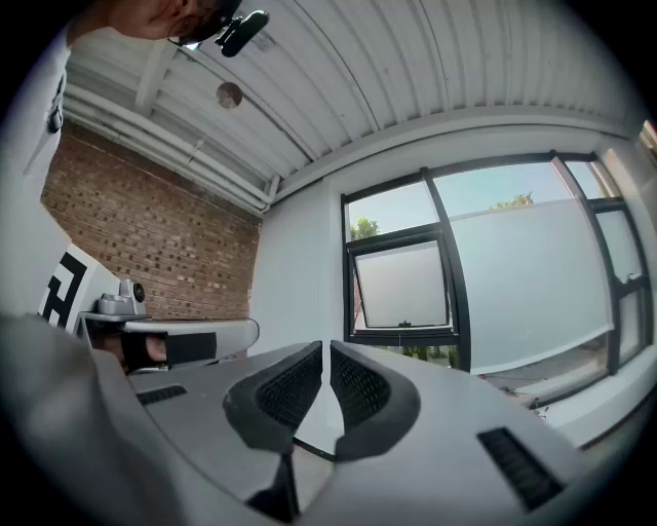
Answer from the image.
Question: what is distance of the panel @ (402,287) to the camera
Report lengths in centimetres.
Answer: 138.8

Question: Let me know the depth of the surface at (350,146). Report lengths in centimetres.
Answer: 135.7

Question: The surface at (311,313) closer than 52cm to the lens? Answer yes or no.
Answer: No.

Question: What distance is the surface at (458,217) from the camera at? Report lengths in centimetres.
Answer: 106.7

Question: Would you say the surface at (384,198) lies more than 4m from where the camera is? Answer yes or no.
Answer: No.

